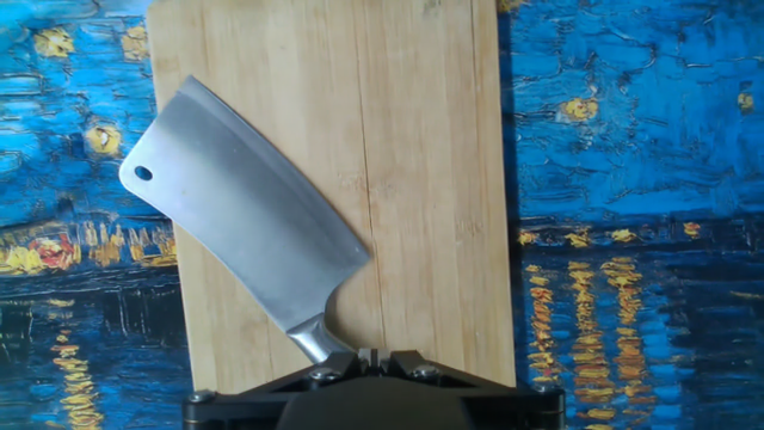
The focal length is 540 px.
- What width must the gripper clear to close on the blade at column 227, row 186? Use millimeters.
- Around 82 mm, I'd say.
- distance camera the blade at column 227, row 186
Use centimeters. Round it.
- The depth is 37 cm.
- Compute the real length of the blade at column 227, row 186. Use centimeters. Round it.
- close to 17 cm
